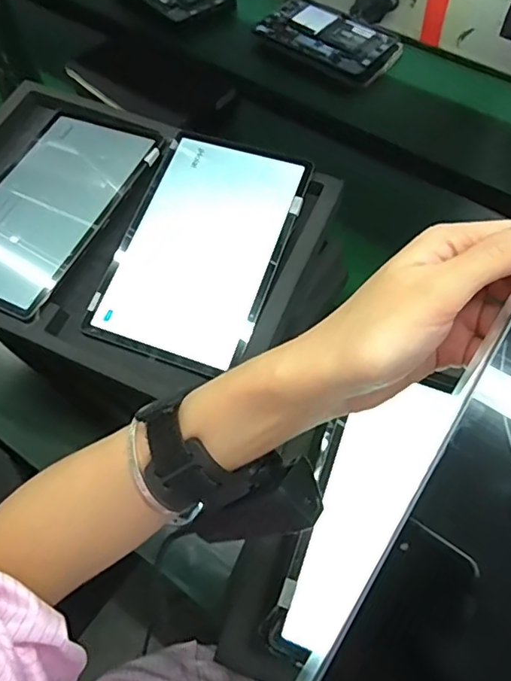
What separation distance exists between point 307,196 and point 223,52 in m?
0.700

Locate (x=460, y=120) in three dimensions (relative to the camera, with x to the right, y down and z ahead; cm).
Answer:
(44.3, -47.7, 109.5)

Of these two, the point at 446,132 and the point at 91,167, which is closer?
the point at 91,167

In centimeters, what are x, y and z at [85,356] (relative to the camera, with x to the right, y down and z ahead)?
(-16.9, 1.4, 54.2)

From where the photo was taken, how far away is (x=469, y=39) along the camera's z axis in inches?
14.04

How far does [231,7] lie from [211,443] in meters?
1.181

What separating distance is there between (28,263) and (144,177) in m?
0.170

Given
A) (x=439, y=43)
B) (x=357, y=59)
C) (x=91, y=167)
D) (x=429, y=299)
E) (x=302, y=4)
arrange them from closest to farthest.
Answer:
(x=429, y=299)
(x=439, y=43)
(x=91, y=167)
(x=357, y=59)
(x=302, y=4)

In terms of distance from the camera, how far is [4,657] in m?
0.246

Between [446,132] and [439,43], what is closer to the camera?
[439,43]

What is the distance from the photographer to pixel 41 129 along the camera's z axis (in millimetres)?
647

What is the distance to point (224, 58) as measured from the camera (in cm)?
108.5

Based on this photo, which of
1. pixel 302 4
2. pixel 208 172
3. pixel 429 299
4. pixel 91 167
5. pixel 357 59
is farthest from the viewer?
pixel 302 4

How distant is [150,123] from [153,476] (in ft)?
1.683

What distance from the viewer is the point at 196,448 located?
256mm

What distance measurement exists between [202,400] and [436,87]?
1081mm

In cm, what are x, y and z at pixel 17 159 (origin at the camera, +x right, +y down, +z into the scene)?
(-28.3, -21.6, 62.5)

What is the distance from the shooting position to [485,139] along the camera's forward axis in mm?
1085

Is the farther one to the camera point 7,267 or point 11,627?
point 7,267

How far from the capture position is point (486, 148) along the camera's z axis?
108.8 cm

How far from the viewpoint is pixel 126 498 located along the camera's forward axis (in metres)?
0.296

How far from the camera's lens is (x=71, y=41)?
3.095 feet

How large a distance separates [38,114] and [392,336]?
0.624 meters
